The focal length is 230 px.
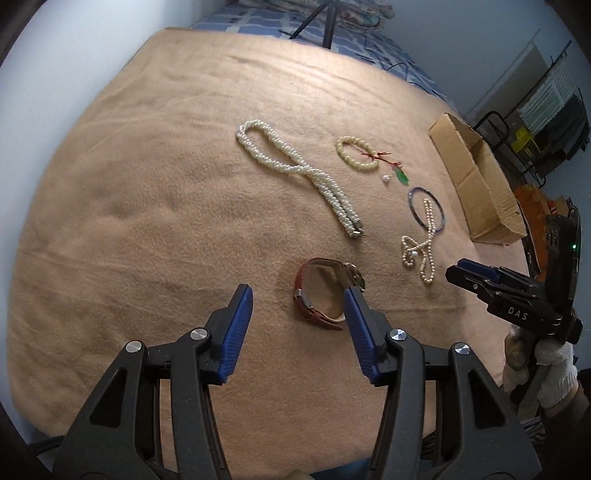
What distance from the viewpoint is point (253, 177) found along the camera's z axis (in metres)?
0.219

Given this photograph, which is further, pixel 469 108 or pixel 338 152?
pixel 469 108

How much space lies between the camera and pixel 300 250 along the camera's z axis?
0.664 ft

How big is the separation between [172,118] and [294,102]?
17.1 cm

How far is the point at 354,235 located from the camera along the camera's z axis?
22.0 cm

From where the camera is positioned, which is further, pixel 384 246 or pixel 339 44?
pixel 339 44

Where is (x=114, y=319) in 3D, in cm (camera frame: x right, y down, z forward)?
(-14.7, 7.0, 13.1)

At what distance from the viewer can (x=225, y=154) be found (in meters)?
0.221

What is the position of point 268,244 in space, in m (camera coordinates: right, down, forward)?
(-0.024, 0.010, 0.196)

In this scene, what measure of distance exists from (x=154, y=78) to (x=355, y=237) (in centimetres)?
37.9

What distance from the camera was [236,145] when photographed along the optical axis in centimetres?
22.9

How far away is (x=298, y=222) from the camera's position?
0.698 ft

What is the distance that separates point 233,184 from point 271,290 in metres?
0.105

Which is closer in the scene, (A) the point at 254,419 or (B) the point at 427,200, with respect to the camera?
(A) the point at 254,419

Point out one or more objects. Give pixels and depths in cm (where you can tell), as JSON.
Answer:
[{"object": "yellow bead bracelet", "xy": [356, 153]}, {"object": "tan blanket", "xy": [147, 206], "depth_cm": 17.6}, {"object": "thick pearl necklace", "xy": [312, 172]}, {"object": "tripod", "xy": [314, 18]}, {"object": "green pendant", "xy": [402, 179], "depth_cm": 28.5}, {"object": "brown-strap watch", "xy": [325, 295], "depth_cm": 19.2}]

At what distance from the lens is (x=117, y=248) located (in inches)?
6.03

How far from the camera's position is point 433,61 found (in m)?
1.188

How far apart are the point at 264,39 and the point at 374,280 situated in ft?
1.812
